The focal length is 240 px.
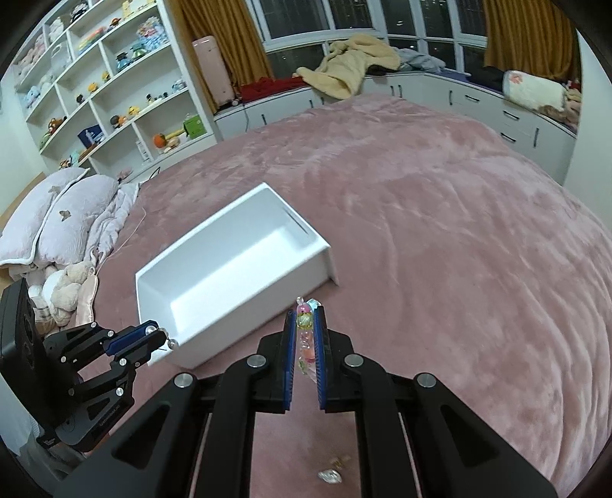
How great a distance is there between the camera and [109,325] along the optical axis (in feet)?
1.323

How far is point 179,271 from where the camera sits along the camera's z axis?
382 mm

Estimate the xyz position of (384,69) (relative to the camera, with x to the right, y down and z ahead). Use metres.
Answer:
(0.615, -1.453, 1.341)

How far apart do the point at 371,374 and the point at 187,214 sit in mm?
612

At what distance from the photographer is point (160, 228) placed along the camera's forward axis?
0.569 m

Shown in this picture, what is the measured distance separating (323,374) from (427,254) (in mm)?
335

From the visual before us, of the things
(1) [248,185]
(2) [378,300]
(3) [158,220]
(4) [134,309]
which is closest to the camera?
(2) [378,300]

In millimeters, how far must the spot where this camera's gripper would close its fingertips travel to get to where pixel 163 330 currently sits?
144

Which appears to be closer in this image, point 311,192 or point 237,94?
point 311,192

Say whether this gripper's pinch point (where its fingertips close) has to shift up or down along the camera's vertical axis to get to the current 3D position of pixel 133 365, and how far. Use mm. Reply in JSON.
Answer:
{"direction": "down", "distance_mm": 56}

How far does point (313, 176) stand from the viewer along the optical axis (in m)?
0.502

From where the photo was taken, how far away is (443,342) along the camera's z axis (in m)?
0.259

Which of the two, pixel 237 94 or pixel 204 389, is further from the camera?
pixel 237 94

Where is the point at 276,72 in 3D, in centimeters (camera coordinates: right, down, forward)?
(-27.0, -165.8, 165.6)

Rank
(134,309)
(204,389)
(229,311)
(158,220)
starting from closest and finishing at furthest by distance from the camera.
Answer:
(204,389) → (229,311) → (134,309) → (158,220)

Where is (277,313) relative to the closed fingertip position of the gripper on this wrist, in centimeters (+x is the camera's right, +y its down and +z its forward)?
(-4.4, 5.3, 21.8)

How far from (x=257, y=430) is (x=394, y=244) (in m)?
0.354

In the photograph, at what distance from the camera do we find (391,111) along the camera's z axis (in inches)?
29.87

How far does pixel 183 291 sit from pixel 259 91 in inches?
61.55

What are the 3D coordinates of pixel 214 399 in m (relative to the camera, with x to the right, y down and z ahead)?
(-0.032, 0.050, 0.065)

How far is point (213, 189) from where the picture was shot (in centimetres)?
69.7

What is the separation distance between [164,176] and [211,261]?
0.863 meters

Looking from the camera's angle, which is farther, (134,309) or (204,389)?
(134,309)

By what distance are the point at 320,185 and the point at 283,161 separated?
0.264 metres

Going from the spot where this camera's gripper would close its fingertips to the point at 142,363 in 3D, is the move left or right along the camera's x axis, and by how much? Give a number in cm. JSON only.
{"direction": "left", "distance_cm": 14.1}

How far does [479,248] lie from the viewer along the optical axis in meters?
0.325

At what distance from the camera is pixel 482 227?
346mm
